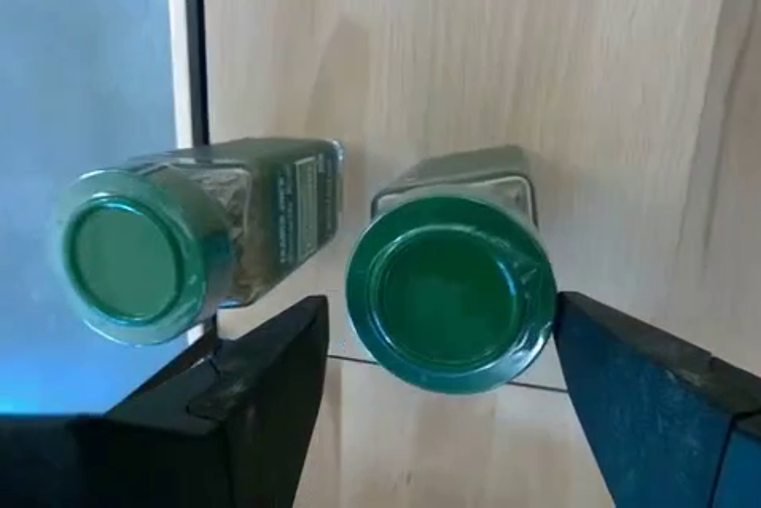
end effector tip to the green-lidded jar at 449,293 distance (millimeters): 7
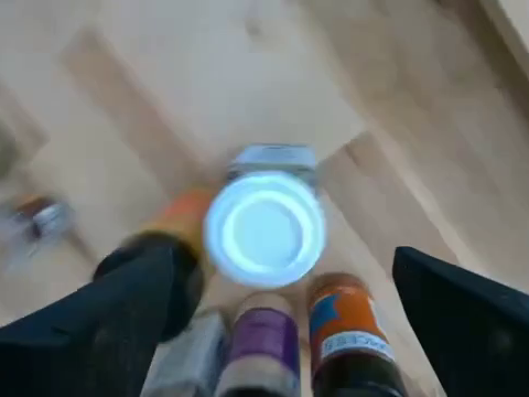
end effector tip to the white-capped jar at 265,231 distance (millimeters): 25
